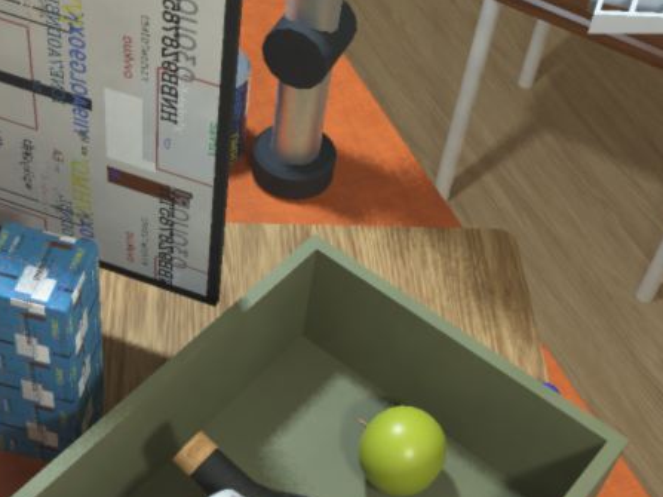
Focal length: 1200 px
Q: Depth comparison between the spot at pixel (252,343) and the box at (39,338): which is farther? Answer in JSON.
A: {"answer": "spot at pixel (252,343)"}
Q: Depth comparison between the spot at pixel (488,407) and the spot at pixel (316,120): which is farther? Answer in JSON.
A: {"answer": "spot at pixel (316,120)"}
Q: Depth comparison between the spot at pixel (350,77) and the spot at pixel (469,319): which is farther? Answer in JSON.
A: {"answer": "spot at pixel (350,77)"}
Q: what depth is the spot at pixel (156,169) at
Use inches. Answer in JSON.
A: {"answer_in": 35.5}
